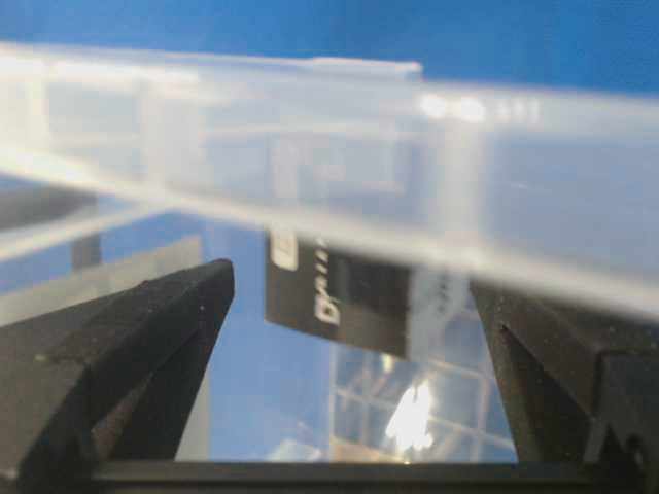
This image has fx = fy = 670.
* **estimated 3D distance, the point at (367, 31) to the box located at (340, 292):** 89 millimetres
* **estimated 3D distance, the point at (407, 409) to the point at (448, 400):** 17 millimetres
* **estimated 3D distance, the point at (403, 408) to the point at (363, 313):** 77 millimetres
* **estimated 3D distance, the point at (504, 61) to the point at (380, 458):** 148 millimetres
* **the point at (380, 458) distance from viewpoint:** 252 millimetres
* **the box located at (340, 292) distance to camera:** 180 millimetres
